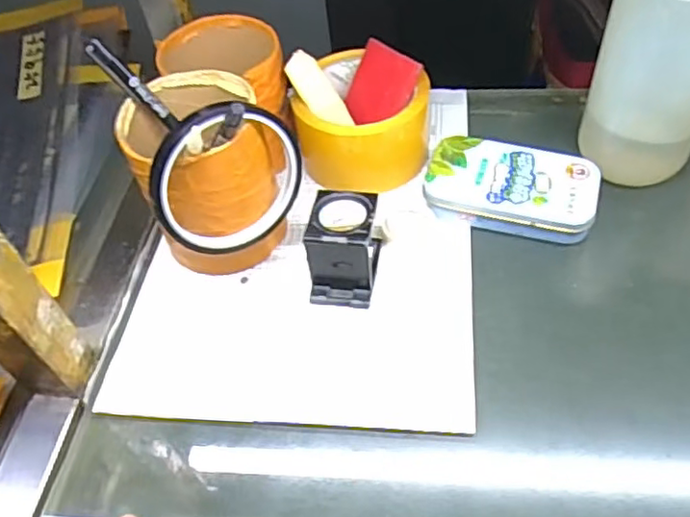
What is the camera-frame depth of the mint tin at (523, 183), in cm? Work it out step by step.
Edges: (425, 172), (597, 206)
Real span parallel to the image plane ≈ 11.7 cm
Apparent span = √((597 - 425)² + (206 - 172)²) = 175 px
Focal length ≈ 610 px
Depth = focal length × real span / apparent span = 610 × 11.7 / 175 = 40.8 cm
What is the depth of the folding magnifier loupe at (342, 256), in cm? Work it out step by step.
Edges: (341, 191), (341, 306)
Real span parallel to the image plane ≈ 7.0 cm
Apparent span = 306 - 191 = 115 px
Depth = focal length × real span / apparent span = 610 × 7.0 / 115 = 37.1 cm
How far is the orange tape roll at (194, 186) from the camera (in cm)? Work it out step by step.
Edges: (159, 76), (252, 267)
Real span parallel to the image plane ≈ 13.3 cm
Apparent span = √((252 - 159)² + (267 - 76)²) = 212 px
Depth = focal length × real span / apparent span = 610 × 13.3 / 212 = 38.3 cm
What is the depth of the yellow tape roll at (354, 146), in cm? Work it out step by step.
Edges: (360, 48), (360, 192)
Real span parallel to the image plane ≈ 10.0 cm
Apparent span = 192 - 48 = 144 px
Depth = focal length × real span / apparent span = 610 × 10.0 / 144 = 42.4 cm
